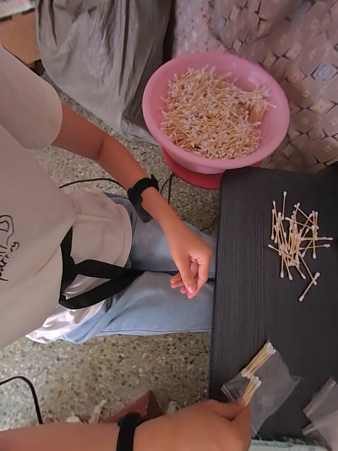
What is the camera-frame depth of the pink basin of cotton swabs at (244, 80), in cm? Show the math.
Edge pixels: (143, 112), (289, 112)
True span parallel to the image plane: about 38.3 cm
Span in pixels = 289 - 143 = 146 px
Focal length: about 160 px
Distance = focal length * true span / span in pixels = 160 * 38.3 / 146 = 42.0 cm
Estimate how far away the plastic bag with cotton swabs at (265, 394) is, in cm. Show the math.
Edge pixels: (228, 399), (278, 351)
True span parallel to the image plane: about 11.7 cm
Span in pixels = sqrt((278 - 228)^2 + (399 - 351)^2) = 69 px
Distance = focal length * true span / span in pixels = 160 * 11.7 / 69 = 27.1 cm
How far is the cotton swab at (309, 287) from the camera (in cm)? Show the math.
Edge pixels: (319, 272), (300, 301)
True span parallel to the image plane: about 6.8 cm
Span in pixels = sqrt((319 - 300)^2 + (301 - 272)^2) = 35 px
Distance = focal length * true span / span in pixels = 160 * 6.8 / 35 = 31.1 cm
